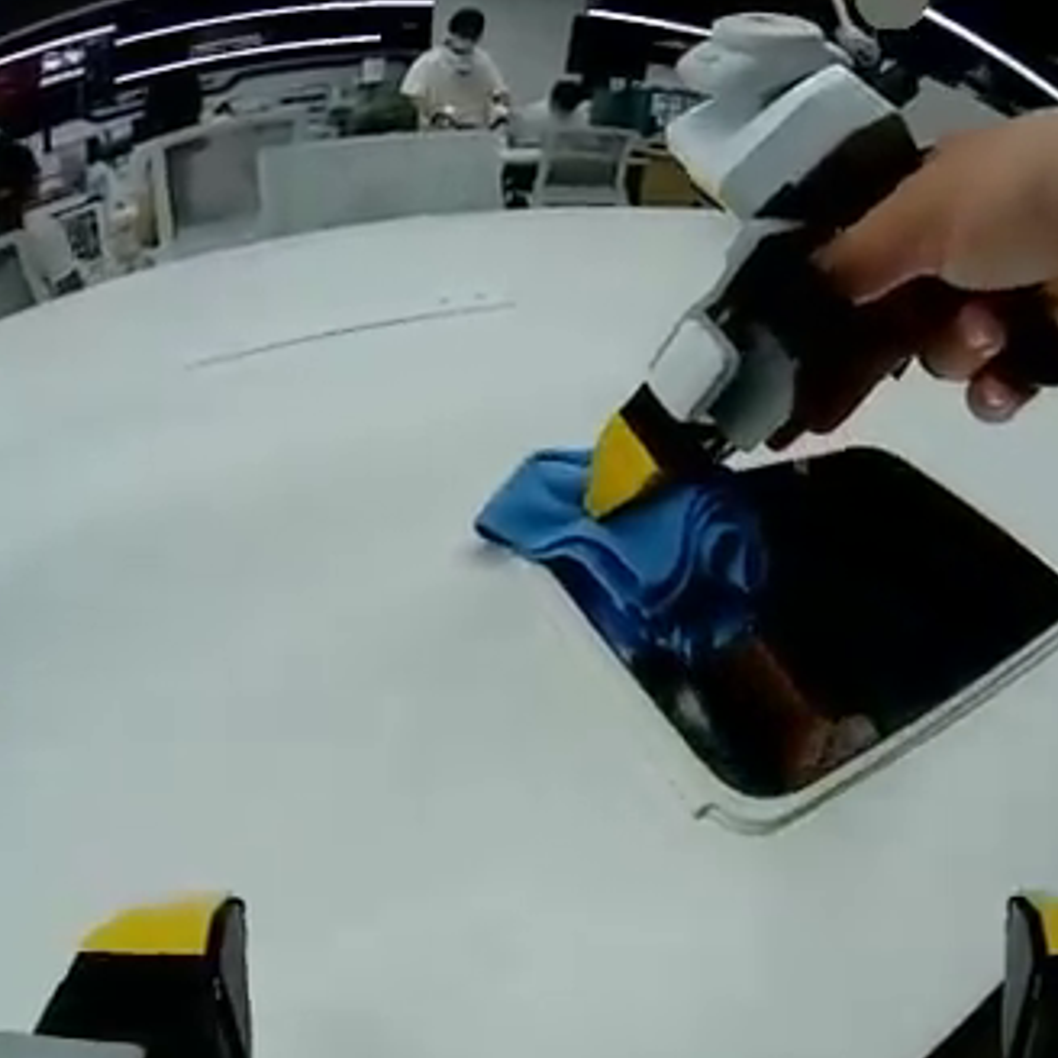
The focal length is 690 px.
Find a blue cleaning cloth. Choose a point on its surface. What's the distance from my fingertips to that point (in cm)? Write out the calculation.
Where the fingertips would meet: pixel (600, 898), depth: about 12.4 cm
Blue cleaning cloth: pixel (669, 572), depth: about 23.9 cm
Forward = object depth - fingertip depth = 23.9 - 12.4 = 11.5 cm
Right of the fingertips: about 2.2 cm
Down from the fingertips: about -7.2 cm
Total distance = sqrt(forward^2 + right^2 + down^2) = sqrt(11.5^2 + 2.2^2 + (-7.2)^2) = 13.7 cm
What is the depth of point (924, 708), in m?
0.232
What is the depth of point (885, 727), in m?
0.225
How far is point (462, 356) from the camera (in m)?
0.473
